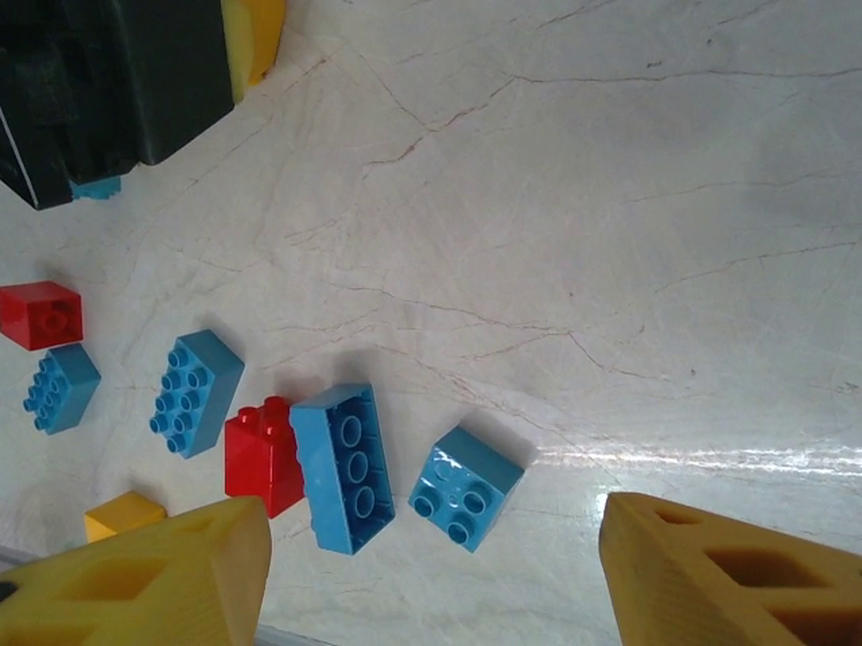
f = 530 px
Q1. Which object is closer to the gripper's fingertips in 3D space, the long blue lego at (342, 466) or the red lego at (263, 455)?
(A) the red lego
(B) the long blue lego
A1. (B) the long blue lego

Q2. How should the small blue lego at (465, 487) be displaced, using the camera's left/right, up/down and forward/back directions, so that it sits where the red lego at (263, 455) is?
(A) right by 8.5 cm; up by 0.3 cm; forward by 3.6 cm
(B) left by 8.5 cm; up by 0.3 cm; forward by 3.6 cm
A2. (B) left by 8.5 cm; up by 0.3 cm; forward by 3.6 cm

